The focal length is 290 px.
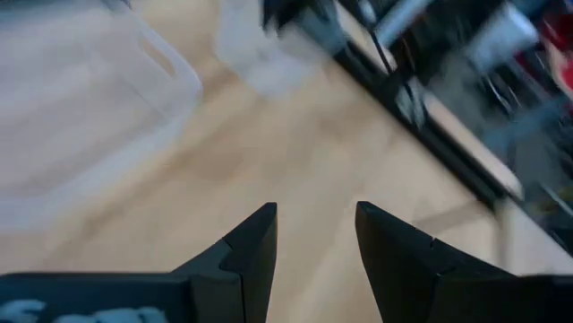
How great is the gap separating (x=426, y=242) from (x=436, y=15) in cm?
44.9

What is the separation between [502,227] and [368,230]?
0.277m

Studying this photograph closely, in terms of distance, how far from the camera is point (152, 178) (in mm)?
293

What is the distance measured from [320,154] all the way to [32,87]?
334mm

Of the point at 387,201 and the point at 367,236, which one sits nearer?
the point at 367,236

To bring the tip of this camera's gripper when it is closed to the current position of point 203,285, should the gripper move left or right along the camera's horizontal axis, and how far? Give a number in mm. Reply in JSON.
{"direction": "left", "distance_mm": 22}

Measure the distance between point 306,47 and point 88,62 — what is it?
34.9 centimetres

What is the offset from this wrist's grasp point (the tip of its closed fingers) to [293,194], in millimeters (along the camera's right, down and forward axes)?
(-3, 18, 256)

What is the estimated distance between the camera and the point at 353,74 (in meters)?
0.551

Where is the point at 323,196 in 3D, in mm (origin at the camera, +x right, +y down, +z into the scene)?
(48, 42, 387)

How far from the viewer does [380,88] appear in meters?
0.541

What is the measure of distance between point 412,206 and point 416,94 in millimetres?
220

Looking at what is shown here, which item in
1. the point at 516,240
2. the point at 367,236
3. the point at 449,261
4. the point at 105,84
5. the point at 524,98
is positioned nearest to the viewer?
the point at 449,261

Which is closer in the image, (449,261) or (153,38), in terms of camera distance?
(449,261)

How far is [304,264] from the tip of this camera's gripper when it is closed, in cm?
23.8

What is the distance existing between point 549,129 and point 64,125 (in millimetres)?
4246

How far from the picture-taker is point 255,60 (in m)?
0.451

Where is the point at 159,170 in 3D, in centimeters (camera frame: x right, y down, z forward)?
(-13.3, 0.5, 30.2)

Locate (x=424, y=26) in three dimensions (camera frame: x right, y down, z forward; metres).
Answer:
(0.204, -0.206, 0.428)

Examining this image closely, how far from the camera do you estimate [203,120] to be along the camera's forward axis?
35.4 centimetres

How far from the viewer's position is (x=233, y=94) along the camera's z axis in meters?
0.397

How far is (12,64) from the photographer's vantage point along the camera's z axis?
0.926 feet

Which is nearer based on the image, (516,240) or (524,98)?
(516,240)

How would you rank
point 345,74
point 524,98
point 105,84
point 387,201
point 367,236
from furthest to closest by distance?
point 524,98, point 345,74, point 387,201, point 105,84, point 367,236

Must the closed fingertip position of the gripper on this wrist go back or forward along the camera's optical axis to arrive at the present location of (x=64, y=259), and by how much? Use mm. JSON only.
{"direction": "forward", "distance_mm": 122}

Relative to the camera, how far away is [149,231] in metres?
0.270

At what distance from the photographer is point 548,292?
3.6 centimetres
